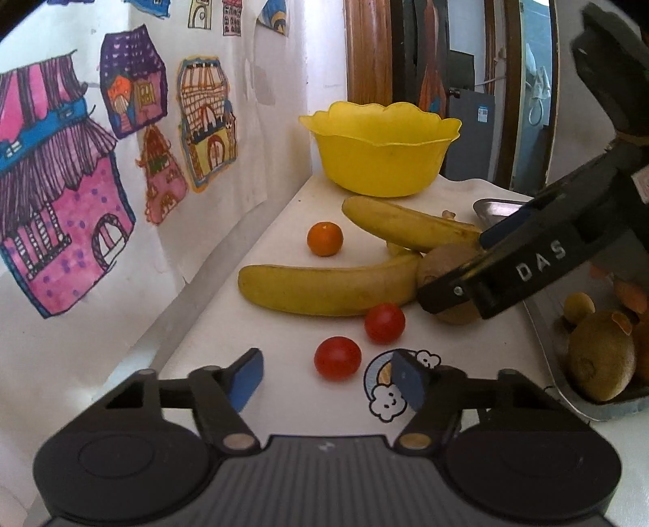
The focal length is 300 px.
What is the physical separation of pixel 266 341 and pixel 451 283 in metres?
0.12

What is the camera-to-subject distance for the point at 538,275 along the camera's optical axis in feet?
0.30

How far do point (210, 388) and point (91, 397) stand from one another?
7.7cm

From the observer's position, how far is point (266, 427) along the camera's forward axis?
0.446 ft

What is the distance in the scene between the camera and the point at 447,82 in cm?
102.4

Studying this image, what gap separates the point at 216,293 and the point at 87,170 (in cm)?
14.1

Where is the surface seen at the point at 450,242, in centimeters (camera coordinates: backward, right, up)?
(-20.6, 8.9, 2.9)

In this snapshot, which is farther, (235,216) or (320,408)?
(235,216)

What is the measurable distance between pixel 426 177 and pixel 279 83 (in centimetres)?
22.0

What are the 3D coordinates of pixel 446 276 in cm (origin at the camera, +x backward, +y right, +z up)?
(-15.2, 6.3, 0.3)

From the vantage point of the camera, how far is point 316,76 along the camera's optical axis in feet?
1.35

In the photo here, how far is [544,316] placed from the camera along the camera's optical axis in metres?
0.19

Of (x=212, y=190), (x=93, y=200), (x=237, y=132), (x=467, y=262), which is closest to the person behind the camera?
(x=93, y=200)

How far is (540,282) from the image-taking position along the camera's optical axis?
9.3cm

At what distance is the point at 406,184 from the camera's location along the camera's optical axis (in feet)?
1.13

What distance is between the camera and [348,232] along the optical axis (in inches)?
11.75

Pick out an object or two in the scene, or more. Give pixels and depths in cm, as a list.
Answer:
- rainbow sticker (385, 389): 15.4 cm

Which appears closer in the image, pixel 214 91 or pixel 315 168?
pixel 214 91
